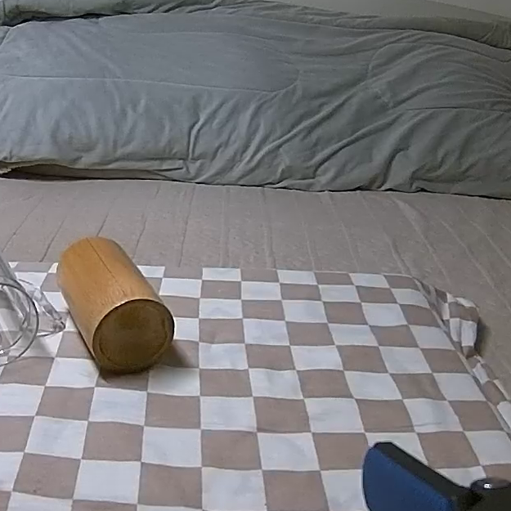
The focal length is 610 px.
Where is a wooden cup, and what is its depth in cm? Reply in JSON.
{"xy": [124, 324], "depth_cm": 47.1}
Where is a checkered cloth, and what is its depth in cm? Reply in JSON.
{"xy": [192, 484], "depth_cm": 38.2}
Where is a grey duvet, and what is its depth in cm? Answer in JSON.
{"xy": [188, 85], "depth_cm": 117.9}
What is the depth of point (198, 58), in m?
1.22
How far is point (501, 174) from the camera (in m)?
1.15
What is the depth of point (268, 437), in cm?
42.3
